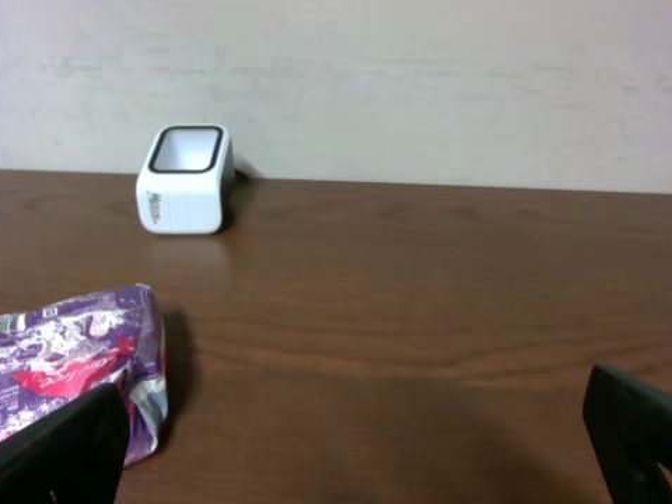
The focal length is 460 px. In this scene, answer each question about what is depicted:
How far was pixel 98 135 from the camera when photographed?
611mm

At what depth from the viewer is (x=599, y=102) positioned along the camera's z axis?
1.703 ft

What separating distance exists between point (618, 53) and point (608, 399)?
54.2cm

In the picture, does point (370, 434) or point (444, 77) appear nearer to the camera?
point (370, 434)

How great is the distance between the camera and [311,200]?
0.56 m

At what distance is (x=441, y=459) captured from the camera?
260 millimetres

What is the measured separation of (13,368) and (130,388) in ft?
0.21

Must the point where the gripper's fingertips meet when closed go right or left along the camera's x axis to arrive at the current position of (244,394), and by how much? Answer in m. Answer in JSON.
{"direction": "left", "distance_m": 0.063}

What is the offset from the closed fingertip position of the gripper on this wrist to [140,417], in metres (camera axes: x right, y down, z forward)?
(-0.109, 0.056, 0.155)

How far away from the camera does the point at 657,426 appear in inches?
2.87

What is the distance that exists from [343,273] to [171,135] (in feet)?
0.85

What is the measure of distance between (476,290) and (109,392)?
1.150 ft

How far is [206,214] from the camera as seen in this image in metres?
0.47

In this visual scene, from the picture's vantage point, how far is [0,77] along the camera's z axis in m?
0.58

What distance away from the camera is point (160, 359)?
27.0 cm

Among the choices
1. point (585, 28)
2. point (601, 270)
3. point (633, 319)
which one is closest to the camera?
point (633, 319)

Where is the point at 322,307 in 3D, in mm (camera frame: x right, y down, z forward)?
(-11, 46, 381)

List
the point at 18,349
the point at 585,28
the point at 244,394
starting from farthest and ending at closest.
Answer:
the point at 585,28, the point at 244,394, the point at 18,349

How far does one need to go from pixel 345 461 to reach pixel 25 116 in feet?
2.04

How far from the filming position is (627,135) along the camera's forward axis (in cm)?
53.4

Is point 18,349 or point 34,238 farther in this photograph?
point 34,238

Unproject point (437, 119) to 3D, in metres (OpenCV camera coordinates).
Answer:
(0.124, -0.161, 0.550)

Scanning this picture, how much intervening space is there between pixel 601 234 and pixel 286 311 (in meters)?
0.35

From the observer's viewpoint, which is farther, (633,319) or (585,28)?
(585,28)

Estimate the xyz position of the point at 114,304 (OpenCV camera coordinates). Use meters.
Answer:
(-0.142, 0.034, 0.293)

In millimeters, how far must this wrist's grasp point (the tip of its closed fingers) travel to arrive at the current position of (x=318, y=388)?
220

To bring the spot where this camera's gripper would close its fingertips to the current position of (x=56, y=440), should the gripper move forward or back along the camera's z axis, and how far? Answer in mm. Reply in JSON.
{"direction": "back", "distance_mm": 21}
